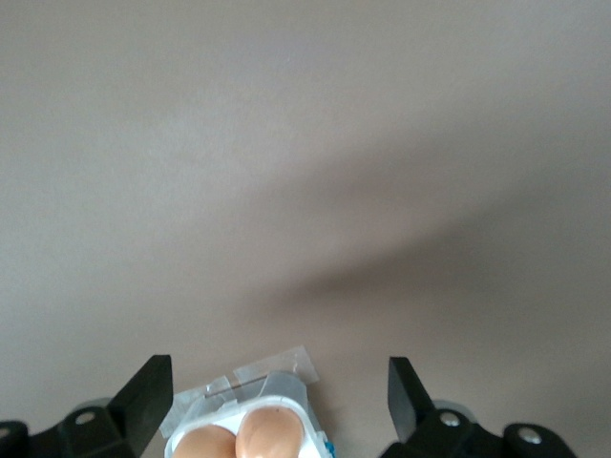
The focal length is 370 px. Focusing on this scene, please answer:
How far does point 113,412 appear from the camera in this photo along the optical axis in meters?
0.113

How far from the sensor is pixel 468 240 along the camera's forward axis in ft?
0.799

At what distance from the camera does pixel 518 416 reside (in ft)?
0.876

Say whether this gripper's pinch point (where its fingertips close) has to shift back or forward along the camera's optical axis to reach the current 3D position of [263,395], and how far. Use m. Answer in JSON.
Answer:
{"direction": "forward", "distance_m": 0.075}

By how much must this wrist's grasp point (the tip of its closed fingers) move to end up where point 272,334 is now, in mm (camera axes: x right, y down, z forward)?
(-14, 14, 98)

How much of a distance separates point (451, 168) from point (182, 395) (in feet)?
0.815

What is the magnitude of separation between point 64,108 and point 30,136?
1.22 inches

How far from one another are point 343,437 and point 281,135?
0.735 ft

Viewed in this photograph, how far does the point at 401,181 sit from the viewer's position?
0.778ft

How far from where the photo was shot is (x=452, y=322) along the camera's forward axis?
0.836ft

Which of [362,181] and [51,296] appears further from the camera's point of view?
[51,296]

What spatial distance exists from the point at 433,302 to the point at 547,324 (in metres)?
0.081

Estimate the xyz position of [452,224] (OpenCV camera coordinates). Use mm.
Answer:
(95, -4, 242)

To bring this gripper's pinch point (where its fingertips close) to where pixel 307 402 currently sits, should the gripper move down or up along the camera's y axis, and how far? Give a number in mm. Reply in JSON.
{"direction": "down", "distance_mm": 64}

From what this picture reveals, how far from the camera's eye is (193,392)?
0.272m

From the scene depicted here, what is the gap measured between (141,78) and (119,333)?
0.579 ft

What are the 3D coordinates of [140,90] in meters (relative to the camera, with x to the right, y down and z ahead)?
(-0.105, -0.089, 0.232)

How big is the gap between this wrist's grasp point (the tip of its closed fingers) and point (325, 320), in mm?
97

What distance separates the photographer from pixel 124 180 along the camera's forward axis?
9.59 inches

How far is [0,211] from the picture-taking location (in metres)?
0.250

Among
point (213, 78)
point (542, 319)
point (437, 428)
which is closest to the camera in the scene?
point (437, 428)

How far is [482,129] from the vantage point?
229 mm

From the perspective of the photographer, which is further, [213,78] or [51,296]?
[51,296]

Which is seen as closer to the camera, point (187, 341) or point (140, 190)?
point (140, 190)

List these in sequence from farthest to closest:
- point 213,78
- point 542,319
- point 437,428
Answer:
1. point 542,319
2. point 213,78
3. point 437,428

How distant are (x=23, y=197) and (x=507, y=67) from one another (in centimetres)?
32.4

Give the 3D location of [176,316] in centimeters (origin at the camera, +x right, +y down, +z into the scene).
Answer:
(-9.3, 6.1, 26.1)
